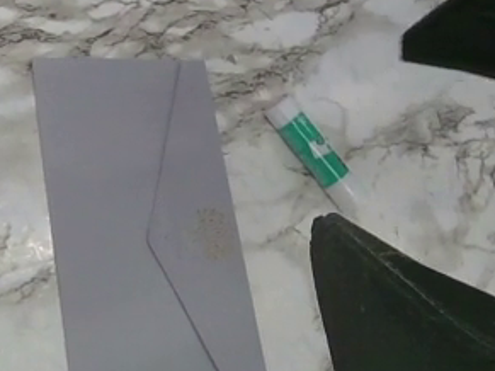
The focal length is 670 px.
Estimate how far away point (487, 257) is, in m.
0.461
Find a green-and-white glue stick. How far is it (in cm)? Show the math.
Position in the image: (288, 119)
Edge pixels: (276, 104), (358, 206)
Span in pixels = √((358 − 276)² + (206 − 104)²) = 131 px
True span ≈ 8.5 cm
Depth = focal length × true span / span in pixels = 670 × 8.5 / 131 = 43.5 cm
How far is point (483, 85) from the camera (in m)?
0.517
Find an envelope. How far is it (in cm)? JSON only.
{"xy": [167, 368], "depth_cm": 34.8}
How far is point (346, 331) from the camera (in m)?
0.125
